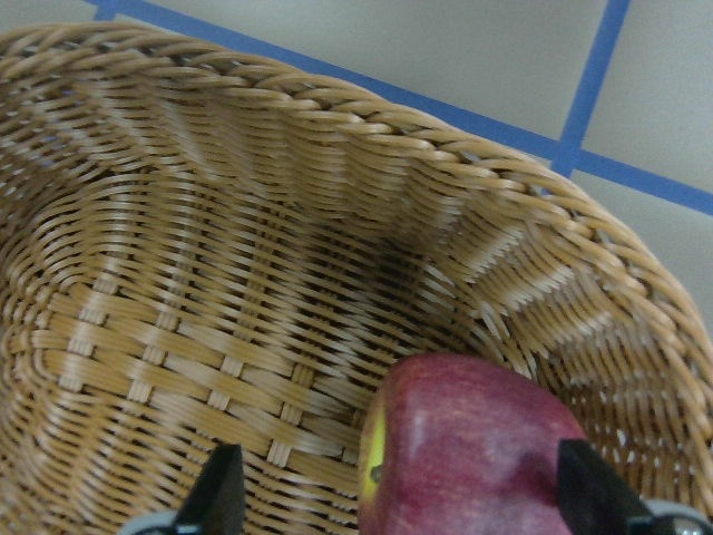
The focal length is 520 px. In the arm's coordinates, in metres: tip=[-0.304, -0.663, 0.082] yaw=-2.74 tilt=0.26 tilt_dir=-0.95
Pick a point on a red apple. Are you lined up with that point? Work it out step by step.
Red apple: at (461, 434)
Going straight down, the gripper lands at: (396, 454)
Gap right in the picture ≈ 0.020 m
Gap up in the picture ≈ 0.007 m
Picture right, in the arm's axes = (cos(yaw), sin(yaw)) = (cos(-2.74), sin(-2.74)) = (-0.920, -0.391)
Picture up, in the arm's axes = (-sin(yaw), cos(yaw)) = (0.391, -0.920)
Move = gap right · picture right + gap up · picture up = 0.020 · (-0.920, -0.391) + 0.007 · (0.391, -0.920) = (-0.016, -0.014) m
New position = tip + move = (-0.304, -0.663) + (-0.016, -0.014) = (-0.320, -0.677) m
Distance to move = √((-0.016)² + (-0.014)²) = 0.021 m
Lined up (within 0.02 m)? 0.021 ≥ 0.02, so no
